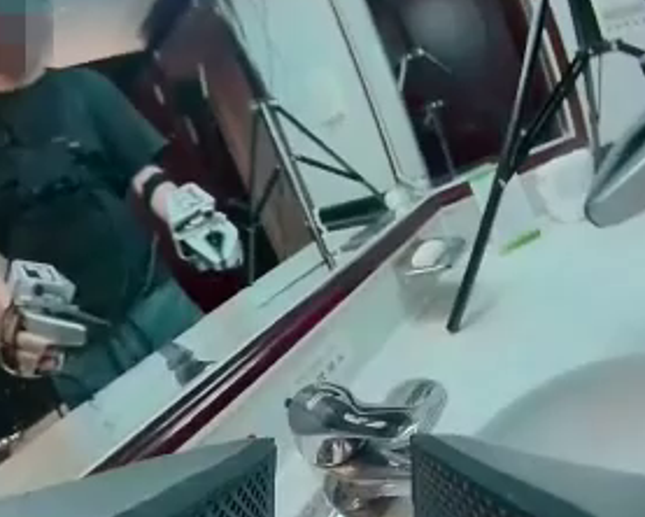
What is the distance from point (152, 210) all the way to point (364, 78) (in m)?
0.64

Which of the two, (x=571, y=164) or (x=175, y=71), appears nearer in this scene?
(x=571, y=164)

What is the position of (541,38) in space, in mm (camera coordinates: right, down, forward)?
(250, -258, 326)

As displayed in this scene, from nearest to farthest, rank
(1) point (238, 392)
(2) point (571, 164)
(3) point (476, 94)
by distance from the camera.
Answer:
(1) point (238, 392)
(2) point (571, 164)
(3) point (476, 94)

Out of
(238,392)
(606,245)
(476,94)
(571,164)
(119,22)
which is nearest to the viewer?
(238,392)

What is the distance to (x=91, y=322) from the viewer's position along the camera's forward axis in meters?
0.71

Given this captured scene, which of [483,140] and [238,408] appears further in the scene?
[483,140]

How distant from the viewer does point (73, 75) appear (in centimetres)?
68.8

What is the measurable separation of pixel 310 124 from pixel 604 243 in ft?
2.69

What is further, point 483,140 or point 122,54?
point 122,54

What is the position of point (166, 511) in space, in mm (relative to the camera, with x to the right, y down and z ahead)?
(-35, 55, 64)

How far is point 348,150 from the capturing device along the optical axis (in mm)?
988

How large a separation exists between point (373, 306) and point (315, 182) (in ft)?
2.45

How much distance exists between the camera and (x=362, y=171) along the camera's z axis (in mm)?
988

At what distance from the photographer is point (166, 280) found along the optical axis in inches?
34.28

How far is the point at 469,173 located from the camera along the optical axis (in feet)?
1.94

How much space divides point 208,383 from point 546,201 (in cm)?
63.0

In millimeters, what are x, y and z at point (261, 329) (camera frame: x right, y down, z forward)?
(-60, 70, 340)

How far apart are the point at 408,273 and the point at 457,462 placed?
372mm

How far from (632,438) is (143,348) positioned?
896 millimetres

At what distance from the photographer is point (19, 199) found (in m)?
0.61

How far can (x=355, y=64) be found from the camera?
88.2cm

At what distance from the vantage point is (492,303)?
0.45m
